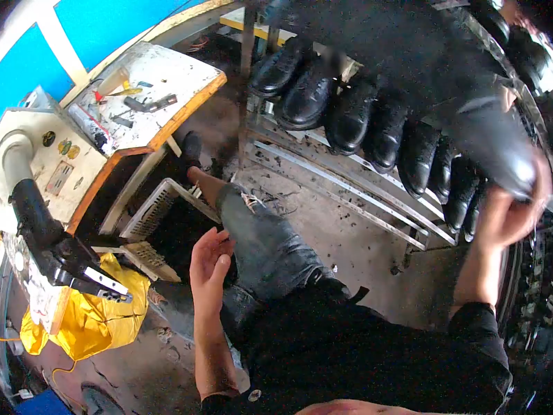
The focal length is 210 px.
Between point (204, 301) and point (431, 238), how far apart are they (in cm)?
123.1

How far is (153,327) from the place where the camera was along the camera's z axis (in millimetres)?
937

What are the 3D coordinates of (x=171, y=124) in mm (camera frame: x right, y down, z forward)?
(-259, -206, 450)

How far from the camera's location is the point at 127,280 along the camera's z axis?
885mm

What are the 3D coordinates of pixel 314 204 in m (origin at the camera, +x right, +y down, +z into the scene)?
(0.231, -0.016, 1.265)

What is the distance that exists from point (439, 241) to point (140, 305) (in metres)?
1.764

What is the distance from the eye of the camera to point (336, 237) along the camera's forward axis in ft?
3.999

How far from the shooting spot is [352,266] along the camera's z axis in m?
1.210

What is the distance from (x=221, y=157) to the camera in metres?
1.225

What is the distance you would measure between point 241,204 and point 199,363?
47.2 cm

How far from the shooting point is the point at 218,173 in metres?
1.239

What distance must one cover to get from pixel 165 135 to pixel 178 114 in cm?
6.1

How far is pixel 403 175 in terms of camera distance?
0.493m

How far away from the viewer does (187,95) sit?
45.5cm

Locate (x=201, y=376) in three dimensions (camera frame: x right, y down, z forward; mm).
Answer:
(-159, 363, 323)

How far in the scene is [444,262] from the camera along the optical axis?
0.942 metres

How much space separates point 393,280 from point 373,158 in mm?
1057

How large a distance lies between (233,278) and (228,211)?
21.9 cm
